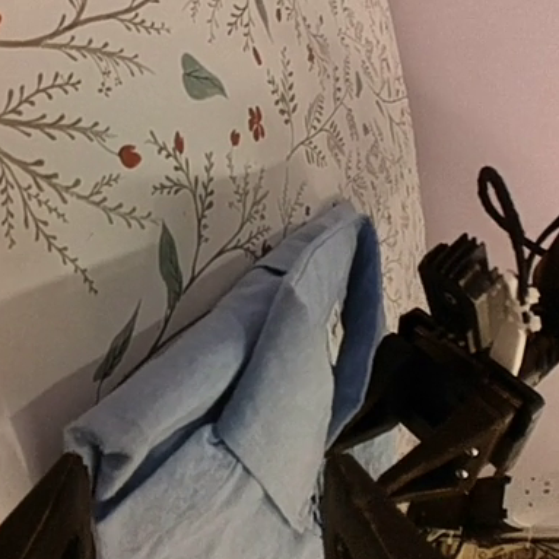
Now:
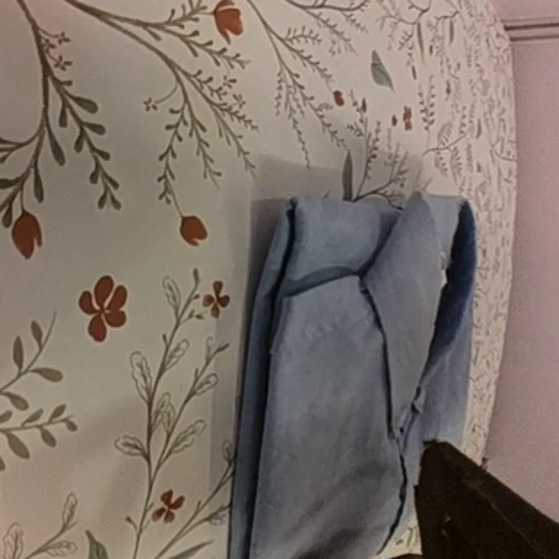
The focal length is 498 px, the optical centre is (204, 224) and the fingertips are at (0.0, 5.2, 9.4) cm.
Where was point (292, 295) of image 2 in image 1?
[105, 516]
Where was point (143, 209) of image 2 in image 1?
out of view
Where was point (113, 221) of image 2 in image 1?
out of view
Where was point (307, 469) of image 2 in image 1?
out of view
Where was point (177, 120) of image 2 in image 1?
out of view
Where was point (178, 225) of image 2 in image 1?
out of view
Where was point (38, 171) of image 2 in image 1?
out of view
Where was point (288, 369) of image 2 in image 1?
out of view
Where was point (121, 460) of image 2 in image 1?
out of view
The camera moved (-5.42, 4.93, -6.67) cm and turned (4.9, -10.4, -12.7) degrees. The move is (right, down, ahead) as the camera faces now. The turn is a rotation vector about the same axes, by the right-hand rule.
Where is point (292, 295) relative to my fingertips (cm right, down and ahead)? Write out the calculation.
Match in image 1: (105, 516)
Lens distortion: too large to triangulate
Depth ≈ 16.8 cm
Right of the camera = (x − centre x) × depth / focal length = (292 − 204) × 16.8 / 498 = 3.0 cm
Down from the camera = (y − centre y) × depth / focal length = (295 − 224) × 16.8 / 498 = 2.4 cm
From the fingertips = (right, down, depth) − fingertips = (3.0, 2.4, 16.8) − (0.0, 5.2, 9.4) = (3.0, -2.8, 7.4) cm
Between the fingers? no
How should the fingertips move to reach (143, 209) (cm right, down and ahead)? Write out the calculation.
Match in image 1: out of view, so can't triangulate
Depth ≈ 14.2 cm
Right of the camera = (x − centre x) × depth / focal length = (143 − 204) × 14.2 / 498 = -1.7 cm
Down from the camera = (y − centre y) × depth / focal length = (209 − 224) × 14.2 / 498 = -0.4 cm
From the fingertips = (right, down, depth) − fingertips = (-1.7, -0.4, 14.2) − (0.0, 5.2, 9.4) = (-1.7, -5.6, 4.8) cm
Between the fingers? no
